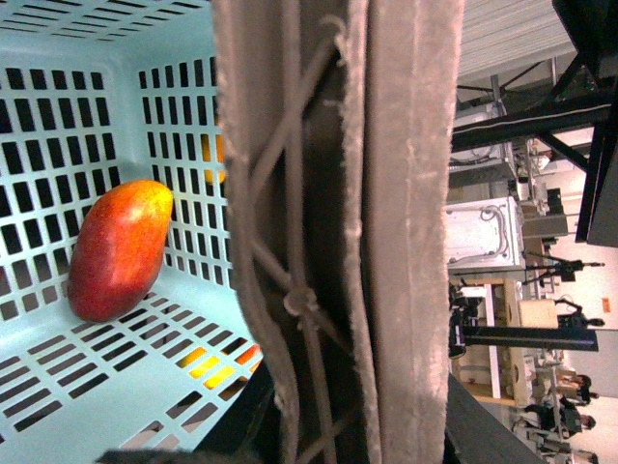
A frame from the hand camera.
Prompt: What's the depth of the spot at pixel (91, 339) in this frame, in centimeters? Reply in plain English.
Response: I'd estimate 28.5 cm.

Prompt: what's the real distance the spot at pixel (401, 238) to the spot at pixel (306, 408)
In centimeters, please. Reply in plain English.
Response: It comes to 3.8 cm.

Prompt: Compare the depth of the spot at pixel (203, 244) and the spot at pixel (401, 238). Which is farther? Reply in plain English.
Response: The spot at pixel (203, 244) is more distant.

Prompt: Is the spot at pixel (397, 248) nearer than 16 cm to the camera or not? Return a boolean.
Response: True

Prompt: Work out whether the spot at pixel (306, 408) or the spot at pixel (112, 141) is the more distant one. Reply in plain English.
Response: The farther one is the spot at pixel (112, 141).

Prompt: If I'm looking through this camera, how far away is the spot at pixel (168, 152), in centimeters? Reply in plain English.
Response: It's 33.4 cm away.

Prompt: Next, the distance between the spot at pixel (112, 141) and the spot at pixel (397, 248). In centimeters, please. Reply in plain English.
Response: roughly 30.8 cm

